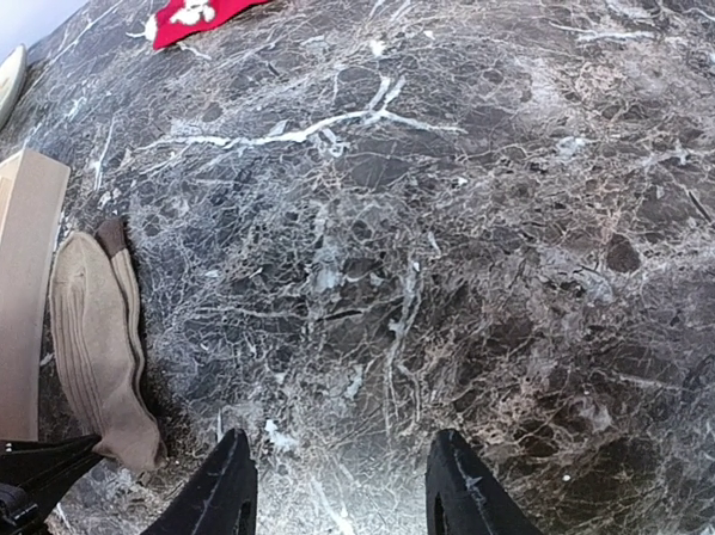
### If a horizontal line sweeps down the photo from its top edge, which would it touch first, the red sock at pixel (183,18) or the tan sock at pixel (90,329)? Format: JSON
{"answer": "the red sock"}

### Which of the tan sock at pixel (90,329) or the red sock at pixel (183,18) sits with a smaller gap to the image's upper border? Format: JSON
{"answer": "the red sock"}

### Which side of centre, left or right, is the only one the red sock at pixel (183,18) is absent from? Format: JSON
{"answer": "right"}

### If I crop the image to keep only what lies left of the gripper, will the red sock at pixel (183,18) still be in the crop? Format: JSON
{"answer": "yes"}

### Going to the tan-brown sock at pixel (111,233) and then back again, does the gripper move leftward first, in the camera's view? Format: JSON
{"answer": "yes"}

